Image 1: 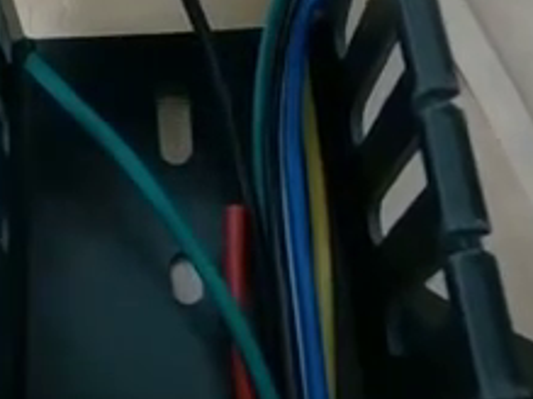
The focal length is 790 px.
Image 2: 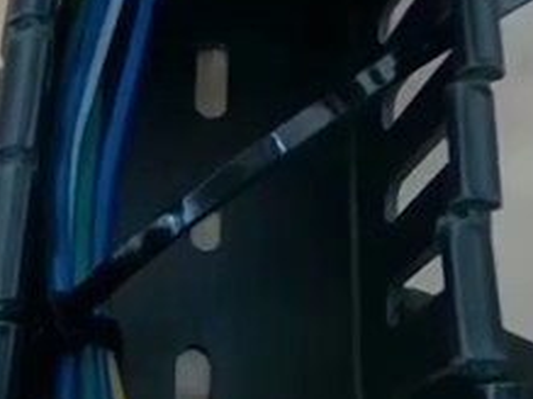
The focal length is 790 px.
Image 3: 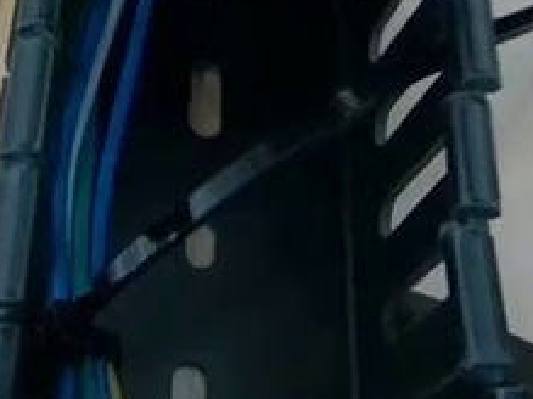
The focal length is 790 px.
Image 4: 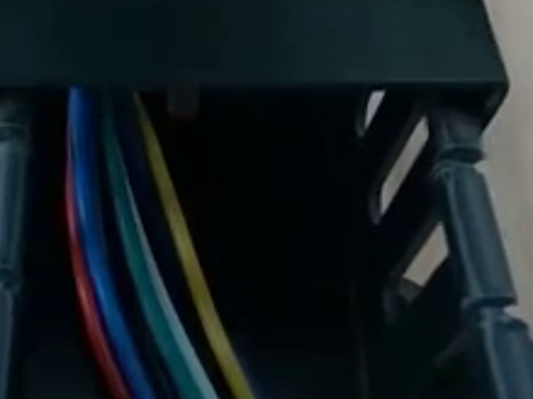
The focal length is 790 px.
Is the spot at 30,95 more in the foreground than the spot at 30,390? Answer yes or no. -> yes
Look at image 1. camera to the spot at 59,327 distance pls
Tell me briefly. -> Somewhere near 10.6 cm.
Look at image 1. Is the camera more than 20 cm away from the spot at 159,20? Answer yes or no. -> no
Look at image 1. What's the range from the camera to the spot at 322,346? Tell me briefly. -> Around 10.5 cm.
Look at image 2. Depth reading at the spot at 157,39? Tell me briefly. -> About 11.8 cm from the camera.
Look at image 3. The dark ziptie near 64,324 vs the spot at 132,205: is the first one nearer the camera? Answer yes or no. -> yes
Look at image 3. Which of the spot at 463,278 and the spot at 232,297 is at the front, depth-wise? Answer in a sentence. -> That would be the spot at 463,278.
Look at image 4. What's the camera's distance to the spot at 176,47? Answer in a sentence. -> The depth is 8.1 cm.
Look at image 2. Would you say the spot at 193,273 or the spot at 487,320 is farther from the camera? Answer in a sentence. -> The farther one is the spot at 193,273.
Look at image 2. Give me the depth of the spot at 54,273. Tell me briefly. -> 8.6 cm.
